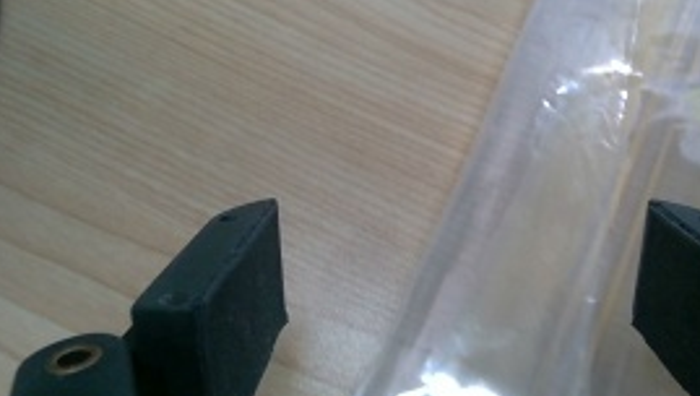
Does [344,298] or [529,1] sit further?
[529,1]

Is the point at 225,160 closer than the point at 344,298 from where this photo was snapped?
No

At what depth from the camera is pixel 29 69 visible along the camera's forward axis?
0.525 feet

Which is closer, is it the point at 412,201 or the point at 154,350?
the point at 154,350

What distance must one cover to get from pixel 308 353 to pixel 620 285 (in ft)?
0.23

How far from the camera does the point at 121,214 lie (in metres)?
0.13

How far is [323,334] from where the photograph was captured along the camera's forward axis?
0.12 m

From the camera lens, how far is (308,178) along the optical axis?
13.7 centimetres

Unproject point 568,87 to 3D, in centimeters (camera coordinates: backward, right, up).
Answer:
(-14.7, 5.9, 3.0)

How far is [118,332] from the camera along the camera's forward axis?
0.12m

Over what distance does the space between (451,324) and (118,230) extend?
0.252 ft

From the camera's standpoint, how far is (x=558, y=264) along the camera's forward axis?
12.1cm

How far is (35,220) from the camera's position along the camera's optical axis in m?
0.13

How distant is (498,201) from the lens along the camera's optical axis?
5.13 inches

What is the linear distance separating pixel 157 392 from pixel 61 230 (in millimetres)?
77

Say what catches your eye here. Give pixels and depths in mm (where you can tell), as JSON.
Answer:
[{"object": "clear plastic packet", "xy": [589, 233]}, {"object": "bench", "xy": [186, 50], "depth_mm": 162}]

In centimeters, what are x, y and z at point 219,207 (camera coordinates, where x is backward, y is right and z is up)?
(-13.4, -3.0, -0.2)
